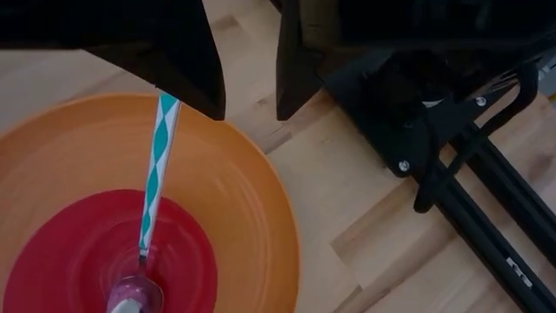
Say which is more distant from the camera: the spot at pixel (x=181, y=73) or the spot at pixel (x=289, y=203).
the spot at pixel (x=289, y=203)

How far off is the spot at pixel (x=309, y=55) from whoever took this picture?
around 0.06 metres

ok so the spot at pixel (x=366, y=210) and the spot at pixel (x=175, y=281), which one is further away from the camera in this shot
the spot at pixel (x=366, y=210)

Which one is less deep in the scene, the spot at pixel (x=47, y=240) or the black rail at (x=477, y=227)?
the spot at pixel (x=47, y=240)

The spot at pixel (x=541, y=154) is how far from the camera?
around 0.28 metres

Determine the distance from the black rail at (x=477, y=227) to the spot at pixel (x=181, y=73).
around 0.28 metres

